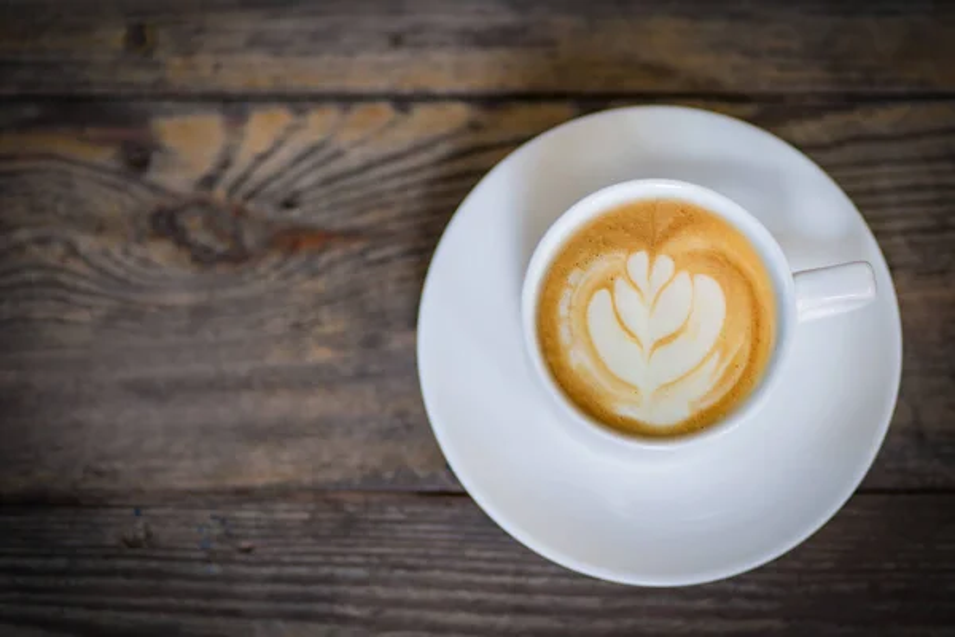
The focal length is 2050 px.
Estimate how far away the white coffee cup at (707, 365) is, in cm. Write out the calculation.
Edge pixels: (522, 294), (874, 294)
True size ≈ 10.7 cm
Size in the image = 874 − 522 = 352 px
Distance from the camera = focal length × true size / size in the image = 2050 × 10.7 / 352 = 62.3 cm
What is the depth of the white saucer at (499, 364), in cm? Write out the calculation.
Edge pixels: (416, 346), (903, 346)
True size ≈ 15.3 cm
Size in the image = 903 − 416 = 487 px
Distance from the camera = focal length × true size / size in the image = 2050 × 15.3 / 487 = 64.4 cm
